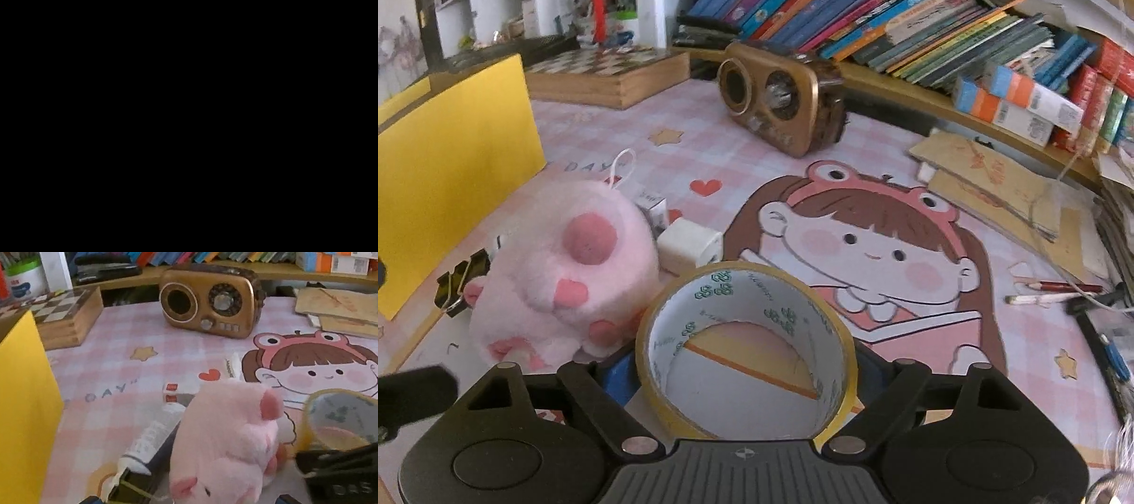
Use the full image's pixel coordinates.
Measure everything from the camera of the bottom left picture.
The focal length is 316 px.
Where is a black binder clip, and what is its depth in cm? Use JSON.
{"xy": [130, 500], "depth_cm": 19.8}
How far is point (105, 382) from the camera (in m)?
0.354
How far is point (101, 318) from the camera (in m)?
0.493
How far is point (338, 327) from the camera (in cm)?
41.3
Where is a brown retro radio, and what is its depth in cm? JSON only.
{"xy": [211, 306], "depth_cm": 38.5}
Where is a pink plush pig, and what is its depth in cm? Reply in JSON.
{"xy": [227, 453], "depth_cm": 19.1}
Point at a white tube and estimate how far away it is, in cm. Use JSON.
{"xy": [154, 437], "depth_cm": 24.1}
